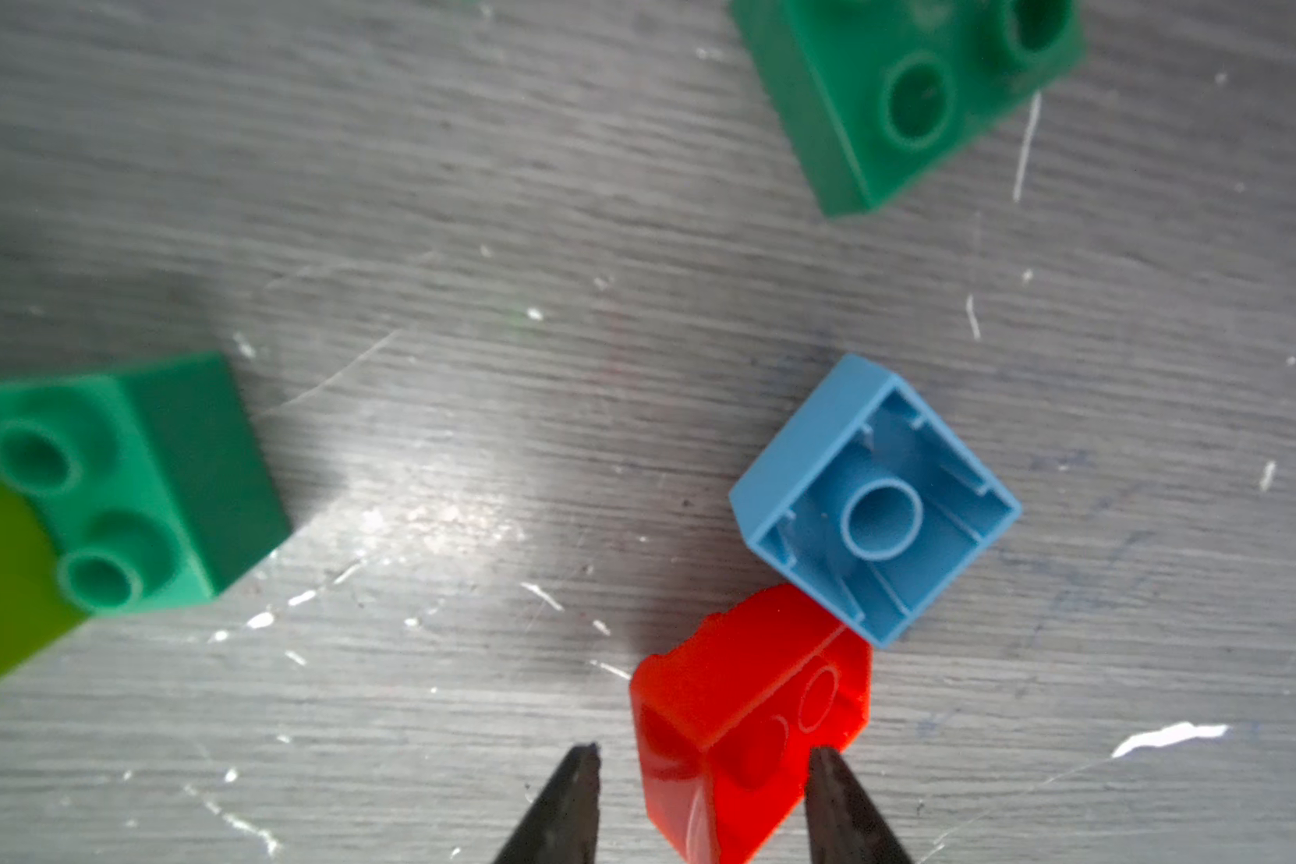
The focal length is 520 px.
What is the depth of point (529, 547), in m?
0.10
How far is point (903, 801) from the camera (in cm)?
13.7
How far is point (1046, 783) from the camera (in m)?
0.14
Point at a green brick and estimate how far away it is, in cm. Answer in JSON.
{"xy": [129, 453], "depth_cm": 6.9}
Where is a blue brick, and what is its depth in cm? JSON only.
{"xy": [867, 501], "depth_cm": 8.6}
